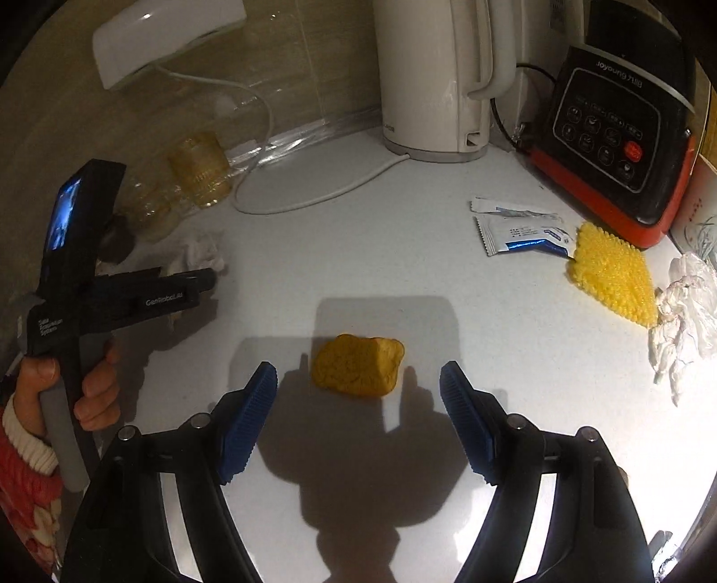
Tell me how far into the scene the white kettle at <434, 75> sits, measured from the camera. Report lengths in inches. 8.4 inches
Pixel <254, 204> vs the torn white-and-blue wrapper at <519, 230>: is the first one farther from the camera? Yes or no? yes
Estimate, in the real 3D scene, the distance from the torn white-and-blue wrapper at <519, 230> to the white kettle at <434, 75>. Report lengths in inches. 7.3 inches
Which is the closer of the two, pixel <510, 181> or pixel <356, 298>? pixel <356, 298>
